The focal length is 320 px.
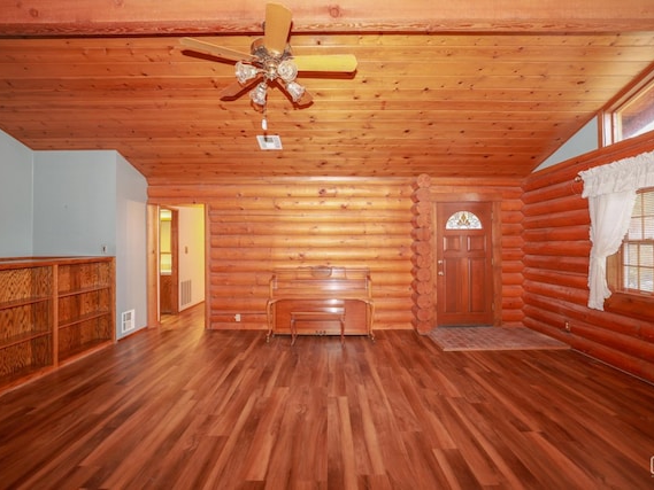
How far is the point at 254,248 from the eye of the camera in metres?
6.05

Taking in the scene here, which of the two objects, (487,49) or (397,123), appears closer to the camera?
(487,49)

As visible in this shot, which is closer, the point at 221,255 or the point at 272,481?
the point at 272,481

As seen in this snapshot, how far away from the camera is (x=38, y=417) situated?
2.96 m

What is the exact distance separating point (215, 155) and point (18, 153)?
2.99m

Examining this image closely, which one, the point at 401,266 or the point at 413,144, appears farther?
the point at 401,266

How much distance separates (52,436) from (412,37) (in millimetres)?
4960

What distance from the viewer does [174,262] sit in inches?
282

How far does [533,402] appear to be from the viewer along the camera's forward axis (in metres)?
3.20

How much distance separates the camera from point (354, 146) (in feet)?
16.7

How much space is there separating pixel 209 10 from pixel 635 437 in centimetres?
486

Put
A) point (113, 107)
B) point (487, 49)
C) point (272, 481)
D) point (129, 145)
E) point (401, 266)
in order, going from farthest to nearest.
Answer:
point (401, 266) → point (129, 145) → point (113, 107) → point (487, 49) → point (272, 481)

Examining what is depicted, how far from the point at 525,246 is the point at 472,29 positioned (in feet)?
14.8

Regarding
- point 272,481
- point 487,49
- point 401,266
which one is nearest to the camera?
point 272,481

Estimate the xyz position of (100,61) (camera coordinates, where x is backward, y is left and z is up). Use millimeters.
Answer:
(-3583, 2522, 2050)

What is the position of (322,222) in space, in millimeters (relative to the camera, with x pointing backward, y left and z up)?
(-6024, 84, 432)

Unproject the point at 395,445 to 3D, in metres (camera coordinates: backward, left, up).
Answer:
(-2.51, -0.54, -1.57)

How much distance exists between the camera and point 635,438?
259 cm

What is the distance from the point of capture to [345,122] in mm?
4550

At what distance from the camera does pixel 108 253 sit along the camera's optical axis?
5.19 metres

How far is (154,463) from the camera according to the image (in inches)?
91.6

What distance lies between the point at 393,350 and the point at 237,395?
7.85ft

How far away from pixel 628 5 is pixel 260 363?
5.07m
